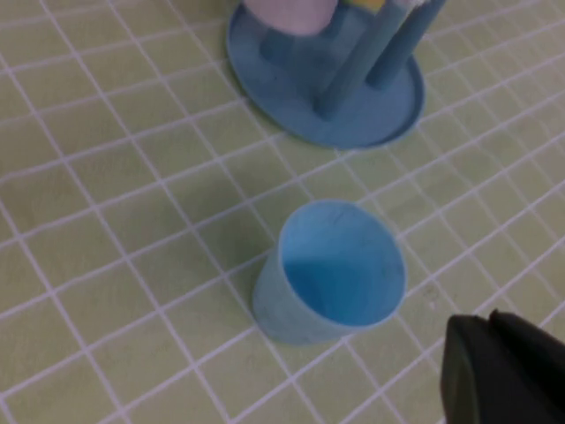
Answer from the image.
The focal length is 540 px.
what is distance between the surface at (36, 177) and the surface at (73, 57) About 4.3 inches, straight-line.
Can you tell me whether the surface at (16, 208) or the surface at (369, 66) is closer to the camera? The surface at (16, 208) is closest.
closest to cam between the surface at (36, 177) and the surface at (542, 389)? The surface at (542, 389) is the nearer one.
